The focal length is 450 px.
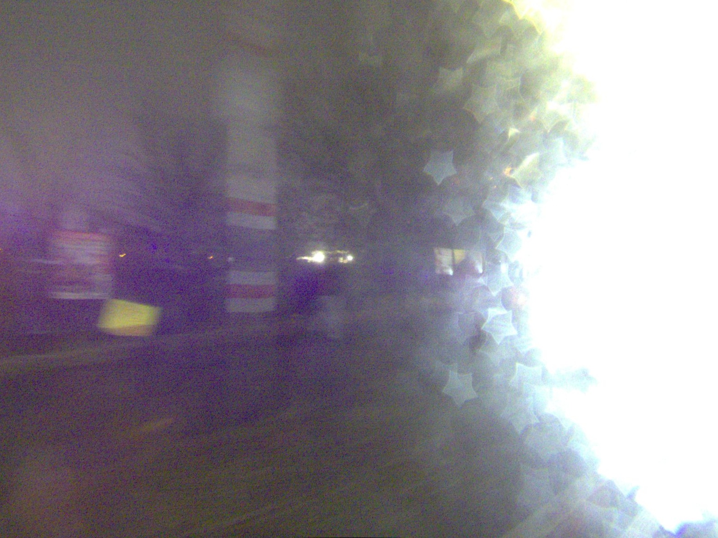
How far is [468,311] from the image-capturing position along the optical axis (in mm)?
12491

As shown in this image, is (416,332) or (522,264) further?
(522,264)

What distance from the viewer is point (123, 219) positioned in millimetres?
9351

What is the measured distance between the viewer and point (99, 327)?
8.34m

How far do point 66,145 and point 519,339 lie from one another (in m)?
10.6

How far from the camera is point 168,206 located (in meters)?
9.31

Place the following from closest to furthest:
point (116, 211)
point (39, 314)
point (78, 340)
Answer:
point (78, 340), point (39, 314), point (116, 211)

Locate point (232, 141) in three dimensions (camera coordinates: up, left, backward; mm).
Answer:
(914, 932, -3280)

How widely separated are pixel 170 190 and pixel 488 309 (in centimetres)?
933

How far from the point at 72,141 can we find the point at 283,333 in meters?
5.92

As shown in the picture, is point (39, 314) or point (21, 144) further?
point (21, 144)

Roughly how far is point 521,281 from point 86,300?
674 inches

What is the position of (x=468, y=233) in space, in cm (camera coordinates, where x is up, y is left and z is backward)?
(126, -403, -1645)

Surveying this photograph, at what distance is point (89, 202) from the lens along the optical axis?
8.85 meters

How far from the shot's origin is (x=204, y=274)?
31.5 feet

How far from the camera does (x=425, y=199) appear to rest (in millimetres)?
14067

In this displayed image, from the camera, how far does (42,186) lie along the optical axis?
8495 mm

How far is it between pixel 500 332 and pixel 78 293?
806 cm

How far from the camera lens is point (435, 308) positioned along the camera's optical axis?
42.6ft

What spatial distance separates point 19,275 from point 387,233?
27.2 feet

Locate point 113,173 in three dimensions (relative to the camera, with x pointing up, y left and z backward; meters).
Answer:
(1.64, 4.36, -7.83)

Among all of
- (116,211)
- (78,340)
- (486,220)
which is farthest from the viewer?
(486,220)

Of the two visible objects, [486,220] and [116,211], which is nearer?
[116,211]
